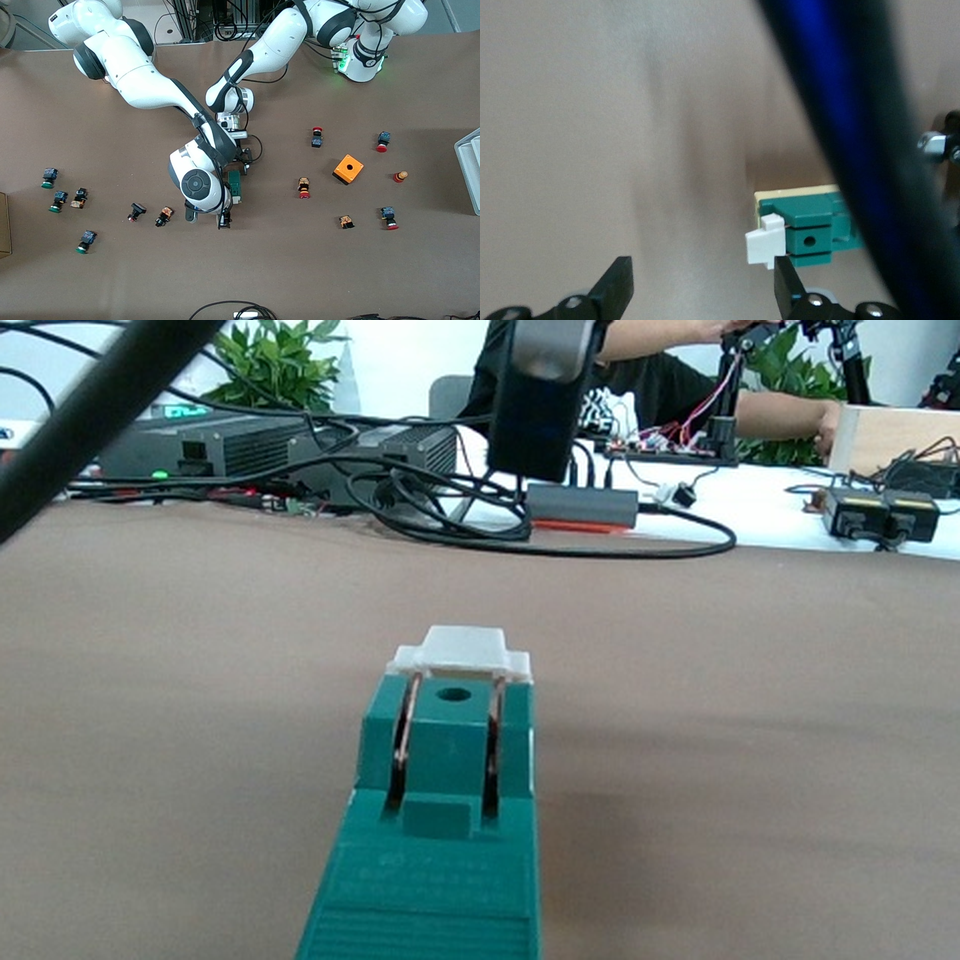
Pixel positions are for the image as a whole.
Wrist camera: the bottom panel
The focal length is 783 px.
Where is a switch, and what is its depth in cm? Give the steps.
Location: (421, 904)
Opposite edges: (321, 884), (537, 895)
Size in the image = sqrt((537 - 321)^2 + (895 - 884)^2) = 216 px
Actual size ≈ 4.2 cm
Depth = focal length * actual size / size in the image = 783 * 4.2 / 216 = 15.2 cm
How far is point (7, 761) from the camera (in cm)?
25.4
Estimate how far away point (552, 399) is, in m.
0.247
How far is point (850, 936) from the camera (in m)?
0.194
